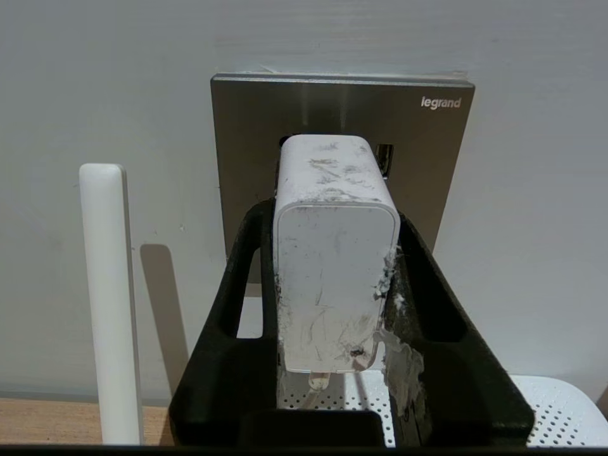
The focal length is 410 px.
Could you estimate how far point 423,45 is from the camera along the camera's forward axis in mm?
138

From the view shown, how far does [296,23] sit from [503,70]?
7.2 cm

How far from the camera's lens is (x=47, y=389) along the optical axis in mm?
236

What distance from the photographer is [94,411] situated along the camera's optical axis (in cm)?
23.0

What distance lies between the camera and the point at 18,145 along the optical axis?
0.515ft

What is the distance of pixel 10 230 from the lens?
0.178m

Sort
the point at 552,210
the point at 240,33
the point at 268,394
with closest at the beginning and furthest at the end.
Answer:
the point at 268,394 → the point at 240,33 → the point at 552,210

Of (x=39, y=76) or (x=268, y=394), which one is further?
(x=39, y=76)

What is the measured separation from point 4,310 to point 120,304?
0.383ft

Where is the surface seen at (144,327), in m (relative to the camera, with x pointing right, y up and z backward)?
(-0.082, -0.051, -0.209)

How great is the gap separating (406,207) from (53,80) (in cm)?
13.7

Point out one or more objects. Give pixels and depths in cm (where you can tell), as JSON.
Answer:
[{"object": "wall socket", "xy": [341, 121], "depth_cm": 14.2}, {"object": "adapter", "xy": [334, 254]}]

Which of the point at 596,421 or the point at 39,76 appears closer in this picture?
the point at 39,76

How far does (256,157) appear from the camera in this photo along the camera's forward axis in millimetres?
148

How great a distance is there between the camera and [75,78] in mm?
143

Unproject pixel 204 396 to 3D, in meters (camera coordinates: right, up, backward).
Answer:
(-0.016, -0.028, -0.068)

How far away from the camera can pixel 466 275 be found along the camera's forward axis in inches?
7.46

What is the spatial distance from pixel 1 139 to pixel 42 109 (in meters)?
0.023
